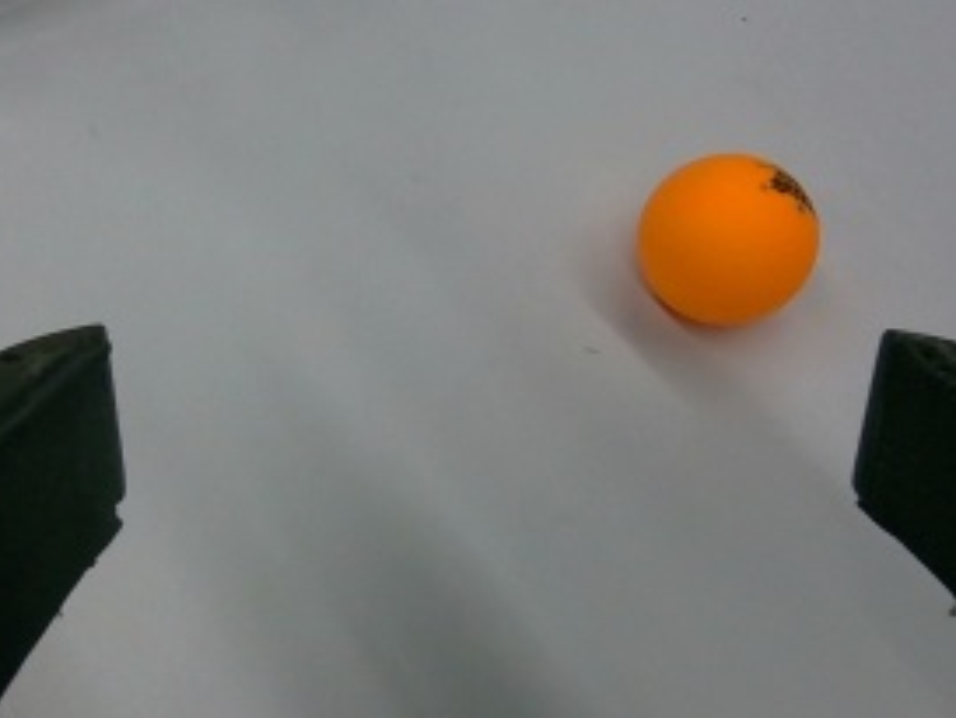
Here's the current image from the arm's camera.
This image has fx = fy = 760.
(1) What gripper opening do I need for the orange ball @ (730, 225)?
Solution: 3.8 centimeters
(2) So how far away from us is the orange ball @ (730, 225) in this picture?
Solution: 16.1 centimeters
